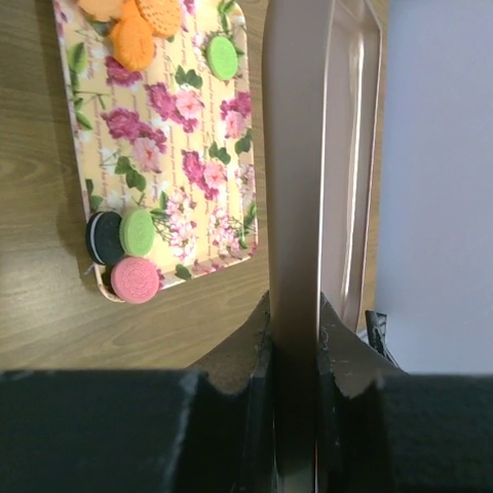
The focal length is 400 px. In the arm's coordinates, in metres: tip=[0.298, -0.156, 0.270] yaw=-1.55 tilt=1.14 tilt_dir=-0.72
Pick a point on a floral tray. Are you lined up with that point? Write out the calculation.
Floral tray: at (164, 144)
Where the gripper would land if lowered straight down: (6, 245)
Offset right in the image ≈ 0.143 m
Offset up in the image ≈ 0.087 m
Image right, in the arm's axes = (cos(yaw), sin(yaw)) = (cos(-1.55), sin(-1.55)) = (0.021, -1.000)
Image up, in the arm's axes = (-sin(yaw), cos(yaw)) = (1.000, 0.021)
Move = offset right * image right + offset up * image up = 0.143 * (0.021, -1.000) + 0.087 * (1.000, 0.021) = (0.090, -0.141) m
Goal = tip + move = (0.298, -0.156) + (0.090, -0.141) = (0.388, -0.297) m
Length of the move = sqrt(0.090^2 + (-0.141)^2) = 0.167 m
Lined up (within 0.02 m)? 0.167 >= 0.02, so no
